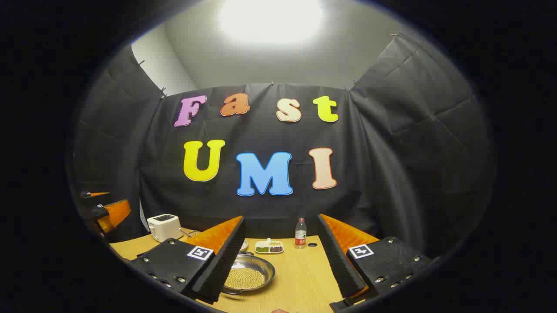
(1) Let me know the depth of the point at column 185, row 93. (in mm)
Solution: approximately 982mm
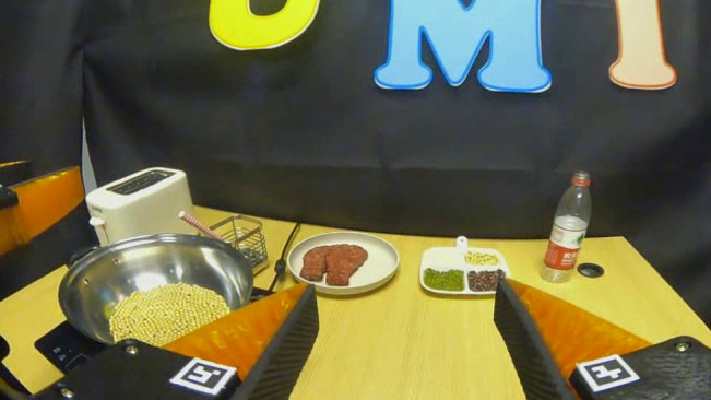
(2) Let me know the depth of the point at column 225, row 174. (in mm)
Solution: approximately 823mm
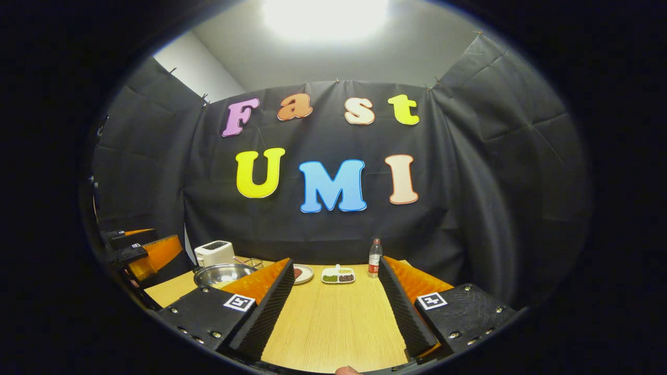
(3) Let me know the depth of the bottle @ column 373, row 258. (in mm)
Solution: approximately 680mm
